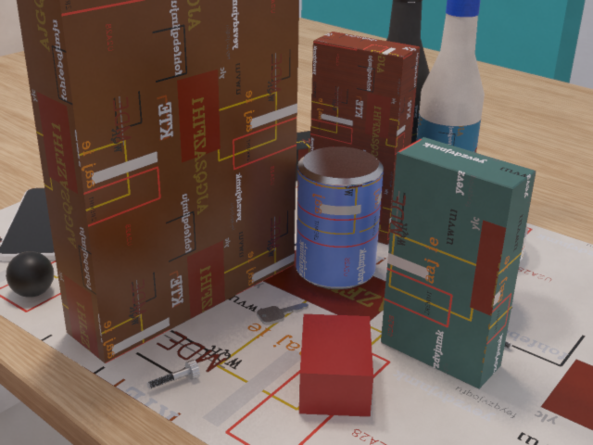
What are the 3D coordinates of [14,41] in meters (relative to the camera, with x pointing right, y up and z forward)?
(-0.462, 0.297, 1.301)

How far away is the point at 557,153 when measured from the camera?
3.240ft

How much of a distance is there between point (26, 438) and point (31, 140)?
2.372 feet

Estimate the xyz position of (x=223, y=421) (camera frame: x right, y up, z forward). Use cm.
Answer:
(-5.1, -14.1, 56.2)

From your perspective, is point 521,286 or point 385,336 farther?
point 521,286

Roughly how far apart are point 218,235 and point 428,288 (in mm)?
179

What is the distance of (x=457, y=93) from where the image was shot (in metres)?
0.739

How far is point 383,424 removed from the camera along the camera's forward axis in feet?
1.844

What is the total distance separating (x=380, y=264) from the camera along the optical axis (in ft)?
2.458

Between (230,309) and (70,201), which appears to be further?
(230,309)

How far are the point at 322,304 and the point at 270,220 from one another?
0.087 m

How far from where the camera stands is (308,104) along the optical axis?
3.685ft

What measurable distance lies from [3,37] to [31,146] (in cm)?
40.0

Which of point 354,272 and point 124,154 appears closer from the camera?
point 124,154

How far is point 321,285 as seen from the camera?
2.321ft

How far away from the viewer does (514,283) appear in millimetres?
581

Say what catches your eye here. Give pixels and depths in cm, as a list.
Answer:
- key (278, 313): 67.2 cm
- block (335, 365): 55.9 cm

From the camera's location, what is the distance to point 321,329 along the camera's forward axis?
596mm
